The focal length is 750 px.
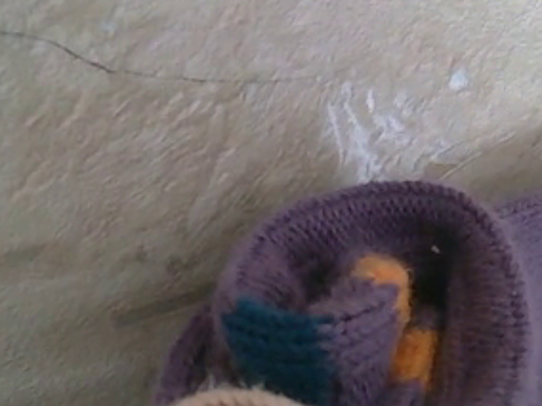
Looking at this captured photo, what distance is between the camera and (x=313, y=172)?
0.100m

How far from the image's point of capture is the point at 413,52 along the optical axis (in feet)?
0.332

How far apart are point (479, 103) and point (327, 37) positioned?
32 millimetres

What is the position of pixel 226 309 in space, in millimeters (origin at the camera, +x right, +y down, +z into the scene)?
(-5, 12, 84)

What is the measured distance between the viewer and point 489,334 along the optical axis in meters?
0.086

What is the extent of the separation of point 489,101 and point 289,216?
0.042 meters

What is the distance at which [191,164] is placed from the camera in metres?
0.089

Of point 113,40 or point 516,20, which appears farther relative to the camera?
point 516,20

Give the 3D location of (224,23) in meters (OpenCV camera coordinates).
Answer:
(-0.005, -0.020, 0.085)

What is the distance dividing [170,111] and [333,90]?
0.89 inches

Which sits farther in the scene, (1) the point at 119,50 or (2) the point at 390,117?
(2) the point at 390,117

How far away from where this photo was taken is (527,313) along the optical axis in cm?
8.6

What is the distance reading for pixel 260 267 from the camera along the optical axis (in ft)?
0.286

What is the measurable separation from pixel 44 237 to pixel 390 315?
40mm

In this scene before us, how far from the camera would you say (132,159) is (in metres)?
0.085

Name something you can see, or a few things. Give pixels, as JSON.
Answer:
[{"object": "rolled sock", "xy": [371, 370]}]

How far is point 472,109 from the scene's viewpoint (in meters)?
0.112
